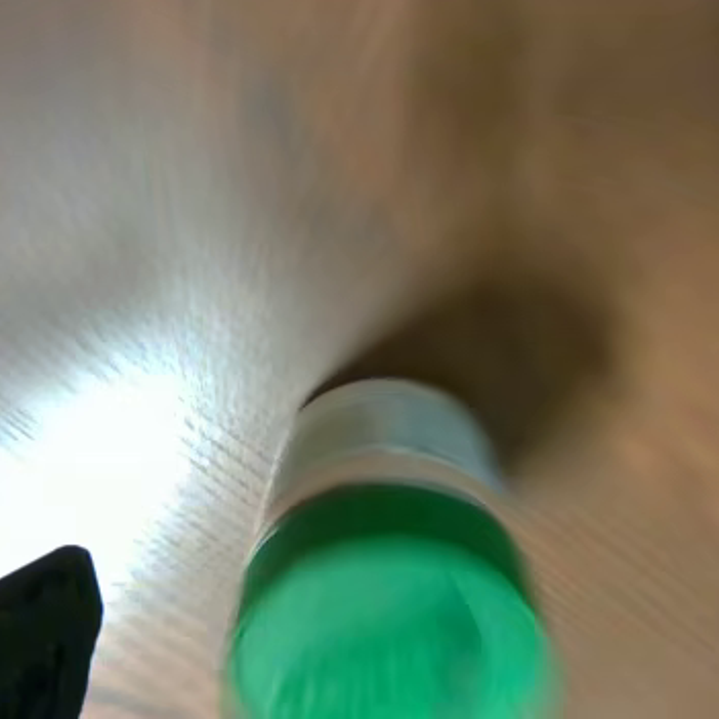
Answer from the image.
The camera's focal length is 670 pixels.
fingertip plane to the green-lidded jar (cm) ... 1.7
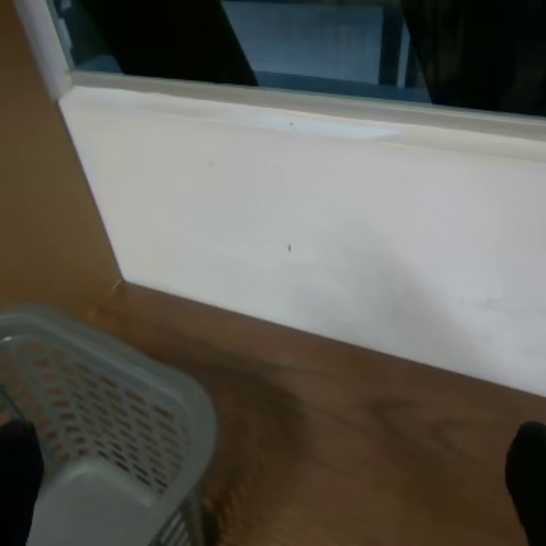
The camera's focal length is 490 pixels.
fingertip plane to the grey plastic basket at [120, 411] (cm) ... 31.9
